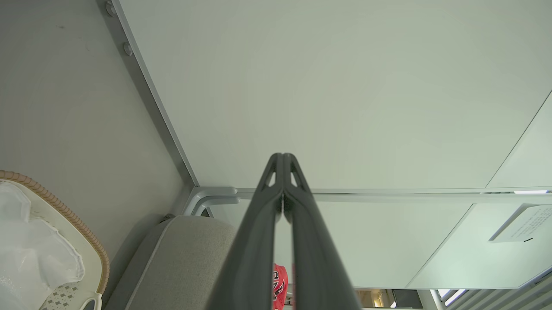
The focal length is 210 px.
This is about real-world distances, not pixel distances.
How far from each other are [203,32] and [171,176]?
554 millimetres

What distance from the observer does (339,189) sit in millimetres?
838

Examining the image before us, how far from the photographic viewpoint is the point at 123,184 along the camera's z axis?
1.974 feet

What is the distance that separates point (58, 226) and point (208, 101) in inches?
18.21

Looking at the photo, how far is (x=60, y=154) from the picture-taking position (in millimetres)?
431

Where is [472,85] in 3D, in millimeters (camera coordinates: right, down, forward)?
(537, -214, 549)

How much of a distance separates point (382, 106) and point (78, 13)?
84.2 centimetres

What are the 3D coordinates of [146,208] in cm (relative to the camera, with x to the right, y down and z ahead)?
(-44.4, 15.6, 68.7)

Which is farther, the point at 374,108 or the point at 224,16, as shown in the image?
the point at 374,108

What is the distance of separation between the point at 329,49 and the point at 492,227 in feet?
3.539

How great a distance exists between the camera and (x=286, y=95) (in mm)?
622

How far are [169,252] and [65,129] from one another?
0.424 metres

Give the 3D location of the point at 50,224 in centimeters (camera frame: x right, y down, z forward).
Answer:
(-36.4, 10.1, 30.5)

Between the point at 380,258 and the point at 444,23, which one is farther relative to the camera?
the point at 380,258

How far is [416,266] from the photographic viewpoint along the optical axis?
3.686 ft

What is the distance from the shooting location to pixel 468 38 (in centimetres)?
48.5

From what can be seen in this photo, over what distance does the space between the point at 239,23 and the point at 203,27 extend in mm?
93

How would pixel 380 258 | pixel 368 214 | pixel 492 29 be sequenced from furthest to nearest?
pixel 380 258 → pixel 368 214 → pixel 492 29

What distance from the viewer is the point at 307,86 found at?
60.5 cm

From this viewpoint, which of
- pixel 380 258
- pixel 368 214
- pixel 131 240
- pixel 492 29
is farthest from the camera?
pixel 380 258

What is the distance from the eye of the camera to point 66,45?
443 mm

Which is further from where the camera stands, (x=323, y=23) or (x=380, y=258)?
(x=380, y=258)

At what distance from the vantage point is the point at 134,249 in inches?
24.65
